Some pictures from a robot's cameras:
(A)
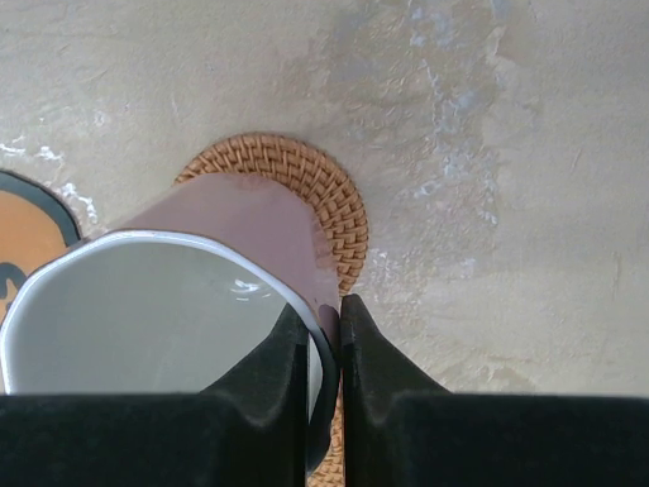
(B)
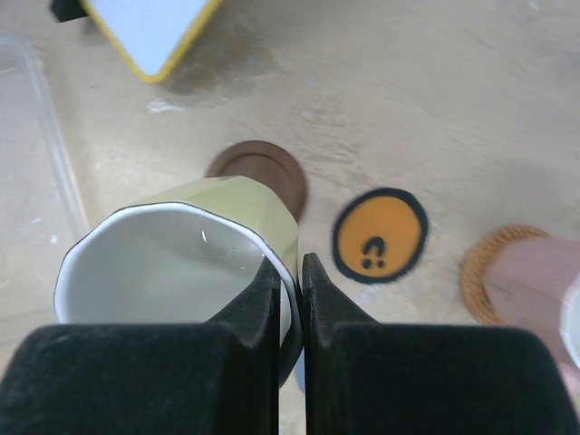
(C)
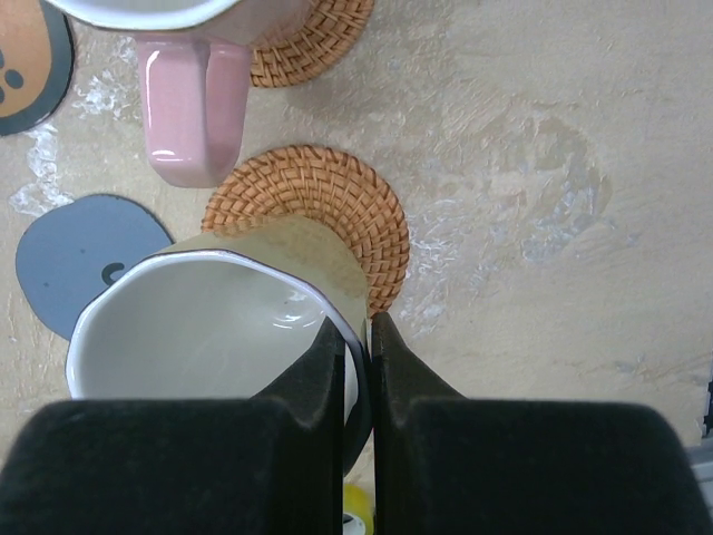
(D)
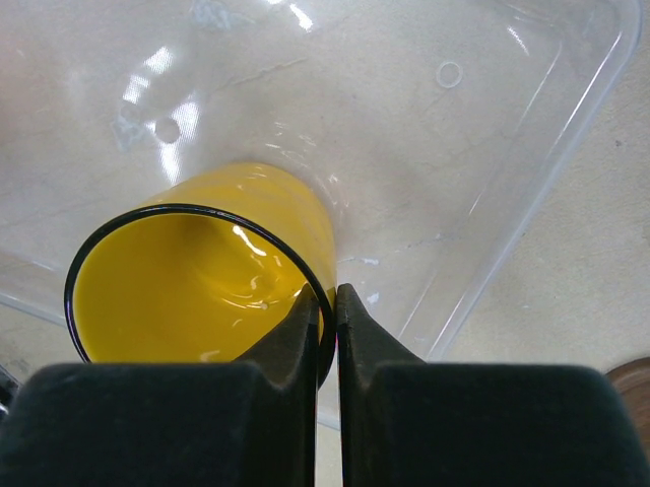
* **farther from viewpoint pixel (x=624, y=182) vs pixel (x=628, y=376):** pixel (x=628, y=376)
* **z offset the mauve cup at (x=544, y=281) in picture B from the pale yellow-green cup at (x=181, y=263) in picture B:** 5.4 centimetres
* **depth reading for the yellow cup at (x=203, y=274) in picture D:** 18.9 centimetres
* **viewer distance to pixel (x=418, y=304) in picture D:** 21.7 centimetres
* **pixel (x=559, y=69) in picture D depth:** 17.0 centimetres
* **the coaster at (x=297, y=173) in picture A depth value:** 22.5 centimetres
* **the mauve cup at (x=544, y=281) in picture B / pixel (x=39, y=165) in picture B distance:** 40.0 centimetres
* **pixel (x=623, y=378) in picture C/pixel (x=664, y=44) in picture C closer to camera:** pixel (x=664, y=44) in picture C
